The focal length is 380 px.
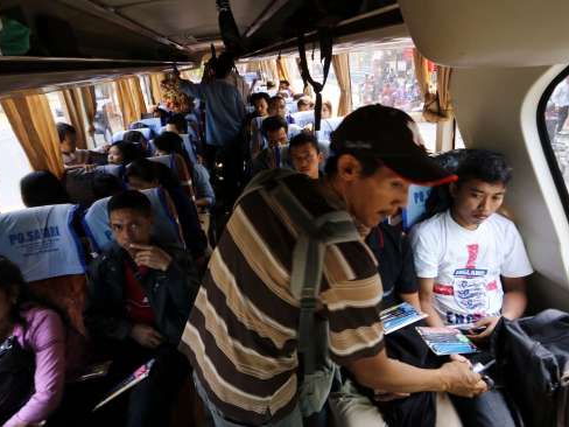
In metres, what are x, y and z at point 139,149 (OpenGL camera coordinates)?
(-1.68, 0.73, -4.28)

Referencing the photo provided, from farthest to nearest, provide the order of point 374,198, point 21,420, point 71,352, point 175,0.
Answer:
point 175,0, point 71,352, point 21,420, point 374,198

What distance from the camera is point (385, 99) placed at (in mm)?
7222

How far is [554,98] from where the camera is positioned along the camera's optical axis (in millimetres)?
2145

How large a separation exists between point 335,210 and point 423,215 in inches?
64.7

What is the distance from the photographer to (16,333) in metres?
1.76

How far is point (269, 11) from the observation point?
316 cm

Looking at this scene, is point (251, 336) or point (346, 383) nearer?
point (251, 336)

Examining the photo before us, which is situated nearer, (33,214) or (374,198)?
(374,198)

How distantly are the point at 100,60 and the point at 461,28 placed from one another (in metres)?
2.42

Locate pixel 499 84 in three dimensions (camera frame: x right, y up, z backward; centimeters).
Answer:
(125, 75, -230)

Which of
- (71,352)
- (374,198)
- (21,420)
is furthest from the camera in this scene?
(71,352)

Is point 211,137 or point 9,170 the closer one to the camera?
point 211,137

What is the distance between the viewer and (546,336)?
190 centimetres

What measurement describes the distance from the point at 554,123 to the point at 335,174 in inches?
68.1

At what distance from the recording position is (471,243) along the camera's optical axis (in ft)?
7.41

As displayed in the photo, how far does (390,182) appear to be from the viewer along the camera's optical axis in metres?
1.11

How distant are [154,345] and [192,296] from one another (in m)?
0.37

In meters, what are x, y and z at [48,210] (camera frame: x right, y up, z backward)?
(-1.52, 0.02, -2.35)

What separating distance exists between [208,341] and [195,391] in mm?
1168

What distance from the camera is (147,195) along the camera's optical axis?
2.49 meters

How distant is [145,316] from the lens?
222 centimetres

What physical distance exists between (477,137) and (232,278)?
2200 mm
